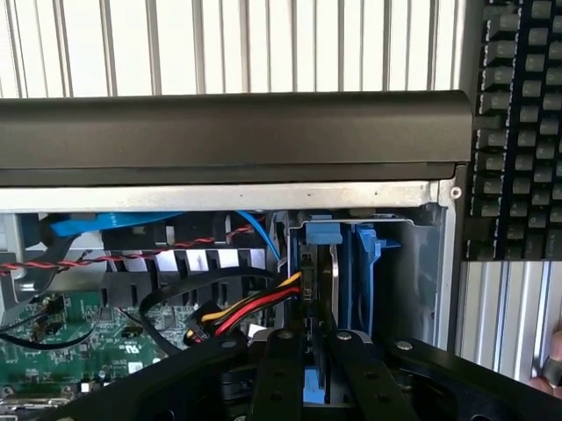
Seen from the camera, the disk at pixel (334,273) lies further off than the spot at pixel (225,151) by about 1 inch.
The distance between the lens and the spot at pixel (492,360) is 14 inches.
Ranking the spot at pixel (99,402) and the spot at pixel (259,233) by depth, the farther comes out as the spot at pixel (259,233).
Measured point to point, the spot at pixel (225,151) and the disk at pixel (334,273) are 3 inches apart.
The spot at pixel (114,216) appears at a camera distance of 6 inches.
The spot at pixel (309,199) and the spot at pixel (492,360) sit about 13 inches from each other.
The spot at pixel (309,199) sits 6 inches from the camera.
